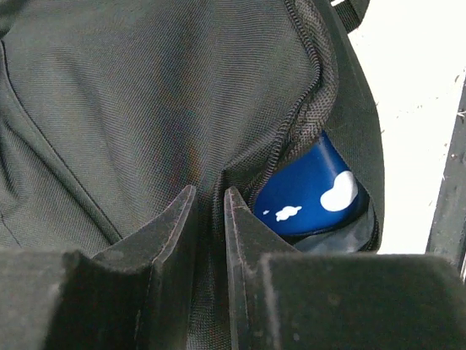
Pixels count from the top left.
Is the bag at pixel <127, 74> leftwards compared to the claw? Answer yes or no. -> yes
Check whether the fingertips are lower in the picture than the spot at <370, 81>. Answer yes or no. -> yes
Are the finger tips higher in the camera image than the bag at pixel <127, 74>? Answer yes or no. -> no
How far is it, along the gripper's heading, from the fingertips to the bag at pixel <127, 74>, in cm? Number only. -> 7.5
